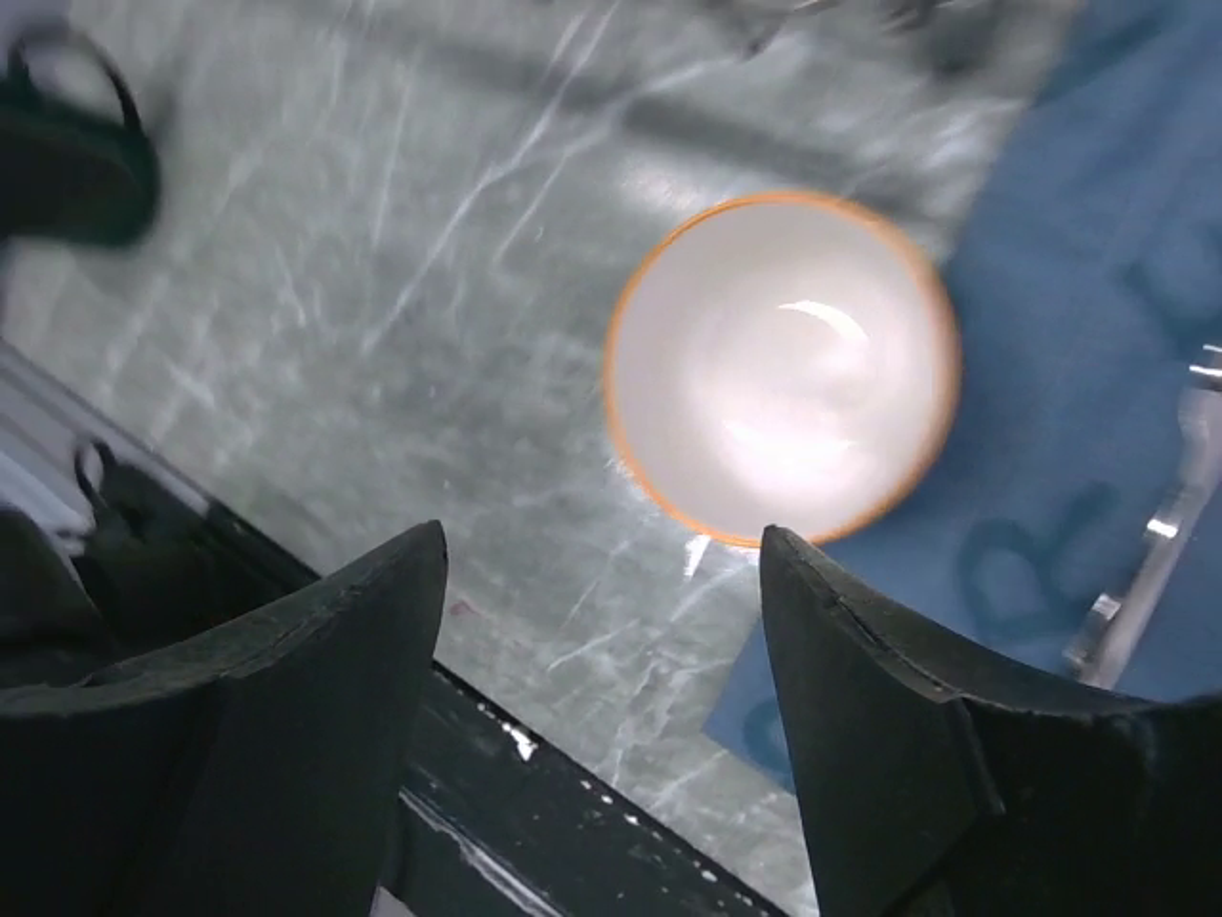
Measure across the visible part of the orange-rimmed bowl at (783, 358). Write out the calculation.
Real span ~ 11.4 cm
Opposite edges: (605, 377), (959, 358)
Span in pixels = sqrt((959 - 605)**2 + (377 - 358)**2) = 355 px
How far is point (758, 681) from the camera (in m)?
0.294
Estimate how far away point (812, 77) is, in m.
0.280
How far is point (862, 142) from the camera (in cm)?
27.3
